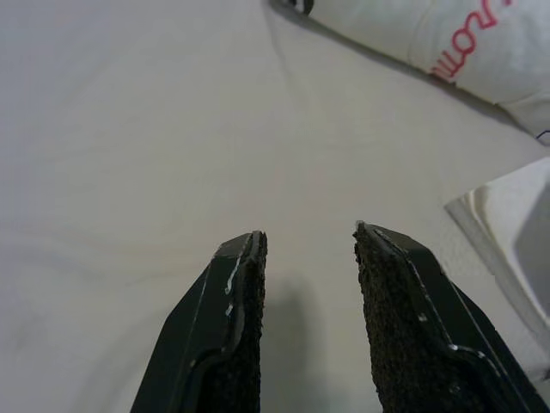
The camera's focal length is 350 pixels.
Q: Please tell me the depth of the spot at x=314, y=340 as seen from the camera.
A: Roughly 226mm.
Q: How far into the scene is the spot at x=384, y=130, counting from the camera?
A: Maybe 311mm.
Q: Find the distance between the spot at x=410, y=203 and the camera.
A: It's roughly 279mm from the lens.
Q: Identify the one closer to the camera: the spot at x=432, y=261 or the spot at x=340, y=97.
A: The spot at x=432, y=261 is nearer.
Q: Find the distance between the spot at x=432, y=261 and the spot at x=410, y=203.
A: ~220mm
